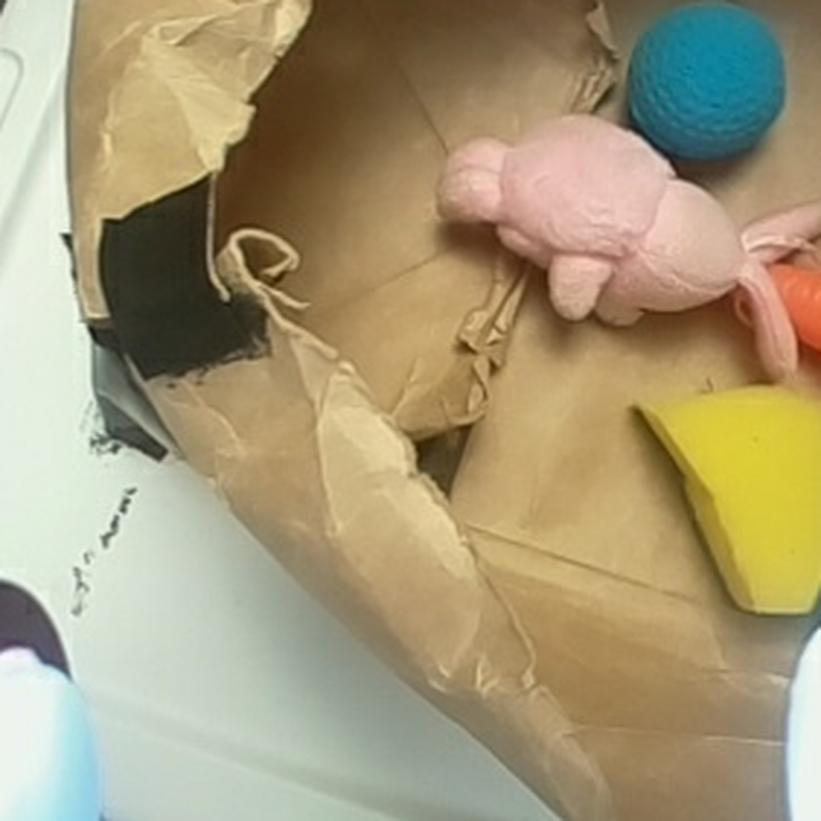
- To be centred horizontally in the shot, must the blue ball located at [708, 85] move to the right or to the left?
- left
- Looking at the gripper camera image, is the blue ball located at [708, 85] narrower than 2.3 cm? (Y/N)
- N
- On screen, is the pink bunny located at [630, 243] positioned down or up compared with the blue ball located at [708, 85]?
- down
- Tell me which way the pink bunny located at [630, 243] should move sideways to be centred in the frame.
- left
